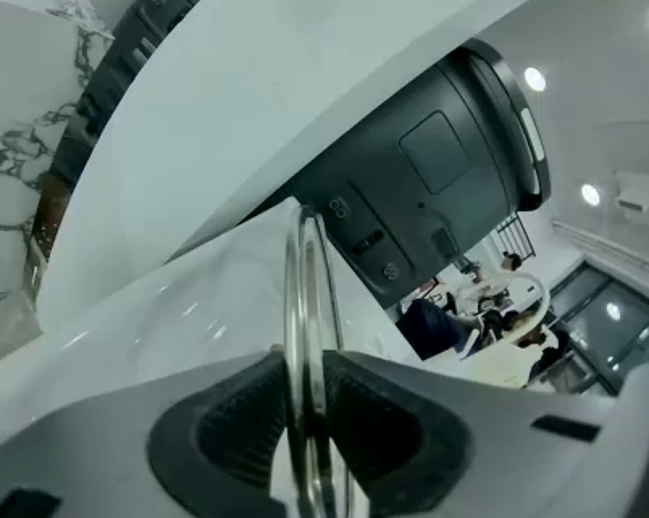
Estimate how far from the lens the spot at [152, 189] is. Tell me briefly. Maybe 25.3 centimetres.
Say how far the spot at [118, 197] is from the spot at [507, 170]. Tell me briefly. Close to 79.1 centimetres.
Please identify which of the spot at [171, 234] and the spot at [168, 125] is nearest the camera. Tell me briefly. Looks like the spot at [168, 125].
